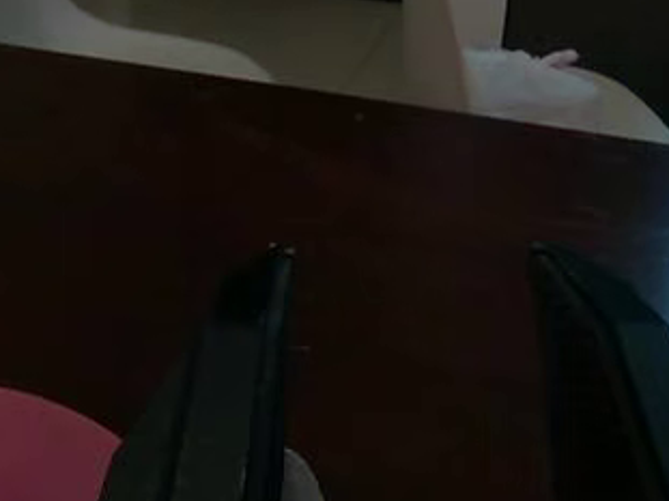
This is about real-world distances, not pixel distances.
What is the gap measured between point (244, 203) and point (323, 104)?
0.109m

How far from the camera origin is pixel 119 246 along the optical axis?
40.9cm

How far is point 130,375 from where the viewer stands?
0.344m

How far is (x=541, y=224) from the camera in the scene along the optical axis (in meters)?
0.426

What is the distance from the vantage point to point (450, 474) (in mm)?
307

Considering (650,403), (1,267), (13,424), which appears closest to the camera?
(650,403)

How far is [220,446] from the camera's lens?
74 mm

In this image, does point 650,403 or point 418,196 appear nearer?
point 650,403

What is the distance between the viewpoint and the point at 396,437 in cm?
31.9

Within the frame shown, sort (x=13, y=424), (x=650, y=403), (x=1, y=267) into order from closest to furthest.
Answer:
1. (x=650, y=403)
2. (x=13, y=424)
3. (x=1, y=267)

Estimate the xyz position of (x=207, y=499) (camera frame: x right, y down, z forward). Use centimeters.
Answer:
(-1.0, 1.9, 7.0)

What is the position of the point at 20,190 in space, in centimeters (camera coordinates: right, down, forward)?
(-16.1, -3.1, 44.1)

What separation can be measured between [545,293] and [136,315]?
0.289 meters

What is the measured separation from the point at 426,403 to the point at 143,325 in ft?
0.401

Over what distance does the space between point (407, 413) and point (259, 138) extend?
21.6 centimetres

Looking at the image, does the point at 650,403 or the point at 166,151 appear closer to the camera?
the point at 650,403

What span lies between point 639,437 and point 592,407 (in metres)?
0.012

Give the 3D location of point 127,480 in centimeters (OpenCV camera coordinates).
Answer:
(-1.7, 1.9, 7.4)

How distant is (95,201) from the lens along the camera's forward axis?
0.437 meters

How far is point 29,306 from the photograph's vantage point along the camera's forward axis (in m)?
0.372

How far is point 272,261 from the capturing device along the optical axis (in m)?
0.101

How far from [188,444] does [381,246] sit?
341 mm
